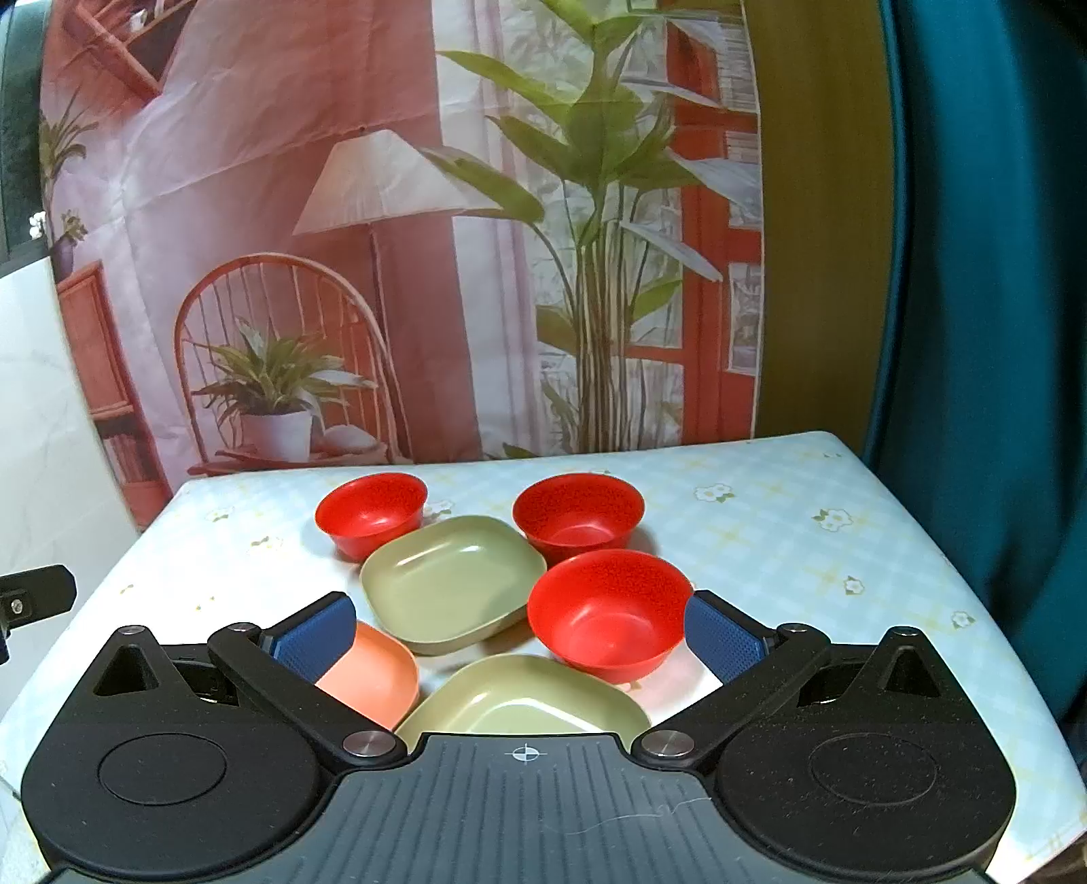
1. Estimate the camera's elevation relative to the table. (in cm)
The camera is at 29.6 cm.
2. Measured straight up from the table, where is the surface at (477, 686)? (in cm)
Its height is 1.7 cm.
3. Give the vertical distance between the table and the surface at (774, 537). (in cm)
It's 0.0 cm up.
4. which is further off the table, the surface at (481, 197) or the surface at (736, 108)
The surface at (736, 108) is higher.
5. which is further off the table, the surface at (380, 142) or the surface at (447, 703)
The surface at (380, 142) is higher.
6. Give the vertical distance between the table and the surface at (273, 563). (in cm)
Its height is 0.0 cm.
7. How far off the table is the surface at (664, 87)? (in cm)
Its height is 45.8 cm.
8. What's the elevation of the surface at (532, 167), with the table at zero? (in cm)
Its height is 35.8 cm.
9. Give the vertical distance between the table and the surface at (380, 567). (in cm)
It's 2.0 cm up.
